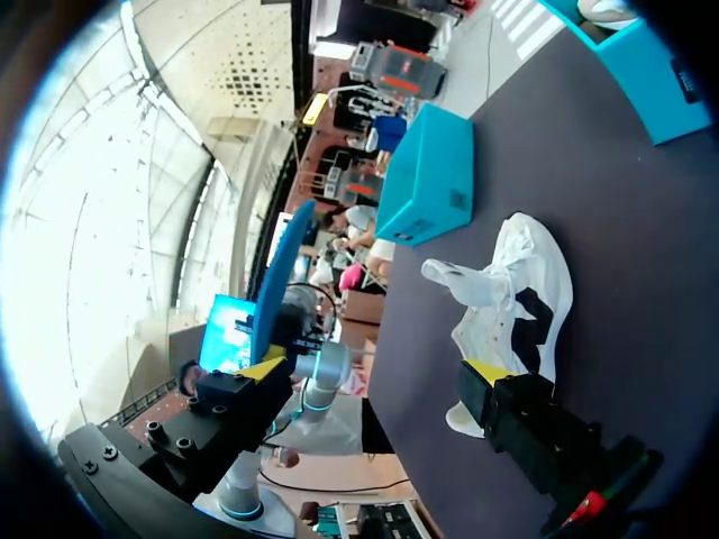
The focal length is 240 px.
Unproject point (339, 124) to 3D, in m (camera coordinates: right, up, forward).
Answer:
(-0.951, 4.103, 5.392)

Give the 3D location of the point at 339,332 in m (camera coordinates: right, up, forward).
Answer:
(-0.418, -0.673, 2.731)

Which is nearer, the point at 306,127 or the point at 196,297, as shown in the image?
the point at 196,297

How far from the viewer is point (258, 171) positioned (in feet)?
17.044

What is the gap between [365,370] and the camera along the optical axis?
231.6 centimetres

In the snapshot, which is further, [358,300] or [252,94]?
[252,94]

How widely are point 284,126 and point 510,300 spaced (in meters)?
7.212

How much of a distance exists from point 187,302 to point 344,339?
4.664 meters

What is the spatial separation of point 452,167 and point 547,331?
39.7 cm

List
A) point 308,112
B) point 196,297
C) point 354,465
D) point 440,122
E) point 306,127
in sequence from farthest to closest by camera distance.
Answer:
point 306,127, point 308,112, point 196,297, point 354,465, point 440,122

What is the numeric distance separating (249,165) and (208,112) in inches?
79.55

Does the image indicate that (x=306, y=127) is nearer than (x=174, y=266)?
No

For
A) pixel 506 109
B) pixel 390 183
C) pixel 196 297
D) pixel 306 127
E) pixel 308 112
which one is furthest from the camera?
pixel 306 127

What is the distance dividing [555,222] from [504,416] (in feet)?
0.989

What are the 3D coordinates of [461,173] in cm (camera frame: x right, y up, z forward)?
(19.2, 23.0, 47.0)

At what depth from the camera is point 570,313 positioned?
20.8 centimetres

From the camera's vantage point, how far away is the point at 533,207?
0.295 meters

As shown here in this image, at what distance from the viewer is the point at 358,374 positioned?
92.48 inches

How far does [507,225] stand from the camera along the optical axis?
0.931 ft

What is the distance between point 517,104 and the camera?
318mm

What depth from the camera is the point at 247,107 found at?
14.410 ft

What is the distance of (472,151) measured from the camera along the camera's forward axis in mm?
483

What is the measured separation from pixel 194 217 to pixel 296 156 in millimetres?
3307
